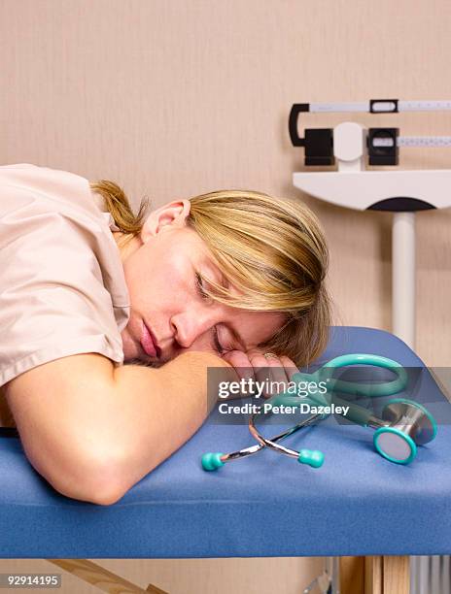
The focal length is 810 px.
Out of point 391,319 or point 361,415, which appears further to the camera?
point 391,319

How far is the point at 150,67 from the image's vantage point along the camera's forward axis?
1.92m

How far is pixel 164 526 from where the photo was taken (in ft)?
2.52

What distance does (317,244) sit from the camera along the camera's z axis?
119 cm

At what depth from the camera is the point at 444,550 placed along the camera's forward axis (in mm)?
777

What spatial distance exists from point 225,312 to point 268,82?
0.99 metres

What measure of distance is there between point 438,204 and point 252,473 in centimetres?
108

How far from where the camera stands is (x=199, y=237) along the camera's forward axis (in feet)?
3.71

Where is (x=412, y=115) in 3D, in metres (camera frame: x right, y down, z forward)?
(0.43, -0.42, 1.86)

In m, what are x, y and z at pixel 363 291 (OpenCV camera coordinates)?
(0.33, -0.01, 1.97)

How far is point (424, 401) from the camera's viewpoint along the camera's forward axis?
3.31ft

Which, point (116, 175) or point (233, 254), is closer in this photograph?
point (233, 254)

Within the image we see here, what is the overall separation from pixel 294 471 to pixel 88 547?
211mm

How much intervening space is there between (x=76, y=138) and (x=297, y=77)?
551 millimetres

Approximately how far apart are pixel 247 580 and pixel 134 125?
115 cm

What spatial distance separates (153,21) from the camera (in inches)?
75.0

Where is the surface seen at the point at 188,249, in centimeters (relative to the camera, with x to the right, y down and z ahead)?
(-5, -6, 112)

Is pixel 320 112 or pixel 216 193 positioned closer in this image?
pixel 216 193

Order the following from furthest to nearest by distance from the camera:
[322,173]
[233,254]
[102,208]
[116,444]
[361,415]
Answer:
[322,173], [102,208], [233,254], [361,415], [116,444]

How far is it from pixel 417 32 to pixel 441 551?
4.63 ft

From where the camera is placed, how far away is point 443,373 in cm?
160

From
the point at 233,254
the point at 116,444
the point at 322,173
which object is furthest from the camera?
the point at 322,173

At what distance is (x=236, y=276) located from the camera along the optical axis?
1.07 meters
